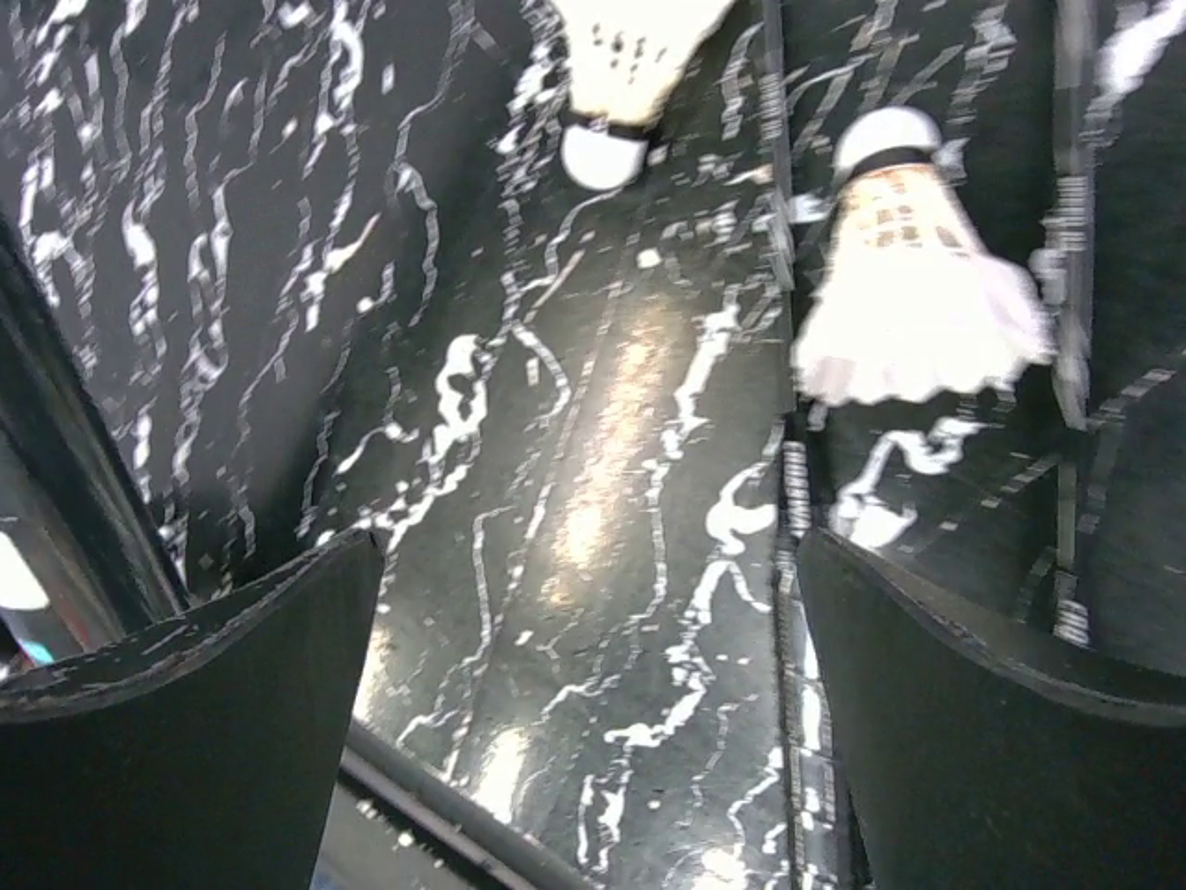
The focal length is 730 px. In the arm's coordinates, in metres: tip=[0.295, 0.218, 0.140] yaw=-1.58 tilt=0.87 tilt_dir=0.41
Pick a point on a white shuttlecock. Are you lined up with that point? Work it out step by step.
White shuttlecock: pixel (920, 316)
Spot straight below the gripper: (751, 475)
Gap right in the image ≈ 0.058 m
Gap up in the image ≈ 0.051 m
Image right, in the arm's axes = (cos(yaw), sin(yaw)) = (cos(-1.58), sin(-1.58)) = (-0.009, -1.000)
Image up, in the arm's axes = (-sin(yaw), cos(yaw)) = (1.000, -0.009)
Move = gap right × image right + gap up × image up = 0.058 × (-0.009, -1.000) + 0.051 × (1.000, -0.009) = (0.050, -0.058) m
Target = tip + move = (0.295, 0.218) + (0.050, -0.058) = (0.345, 0.160) m
Length of the move = √(0.050² + (-0.058)²) = 0.077 m
Lined up (within 0.02 m)? 0.077 ≥ 0.02, so no
